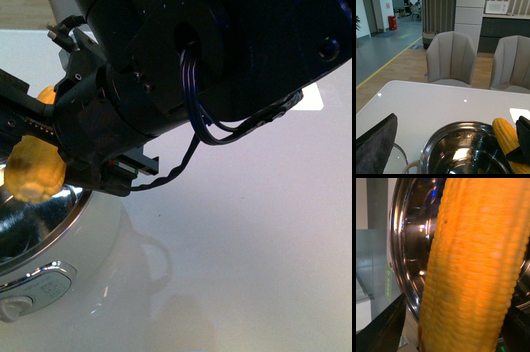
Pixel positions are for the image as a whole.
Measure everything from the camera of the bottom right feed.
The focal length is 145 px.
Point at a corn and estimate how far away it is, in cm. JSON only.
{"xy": [477, 265], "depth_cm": 6.7}
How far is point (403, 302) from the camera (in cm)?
8.9
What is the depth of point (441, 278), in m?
0.076
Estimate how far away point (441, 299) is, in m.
0.076
